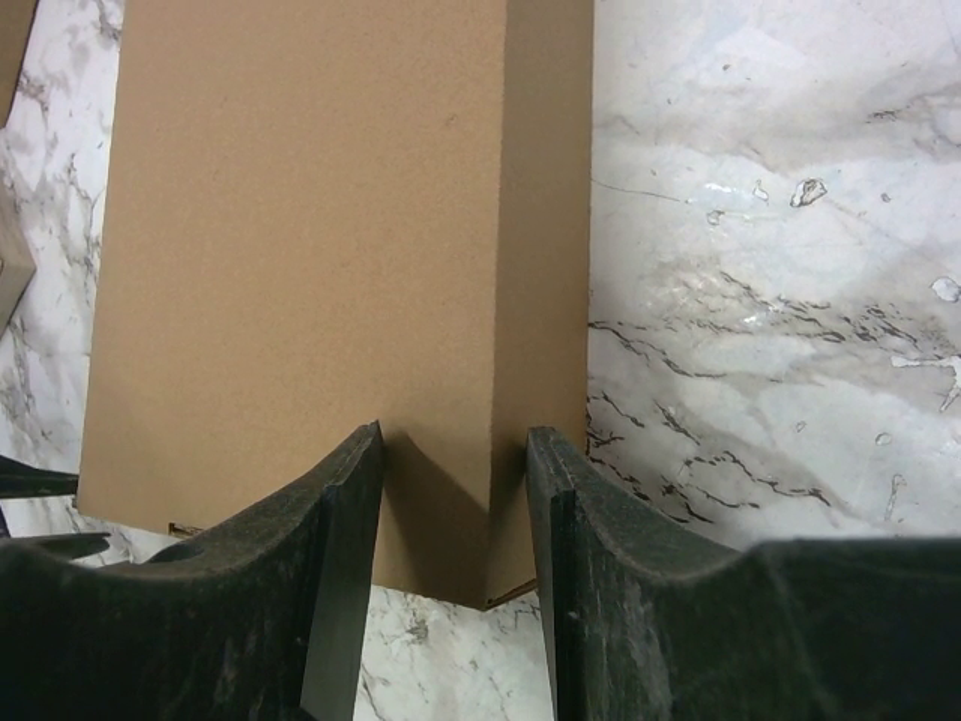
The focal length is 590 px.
**Quick one: lateral offset from the jaws to the cardboard at (x=346, y=233)? Tell me briefly.**
About 3.0 cm to the left.

**How far left or right should I steer the arm to line up with the box at (x=18, y=269)? Tell me briefly.**
About 30.8 cm to the left.

**If the gripper moves 30 cm in the direction it points, is it still short of the box at (x=18, y=269), or not?**
No

**If the gripper moves 10 cm in the direction it points, is it still short of the cardboard at (x=346, y=233), or not?**
No

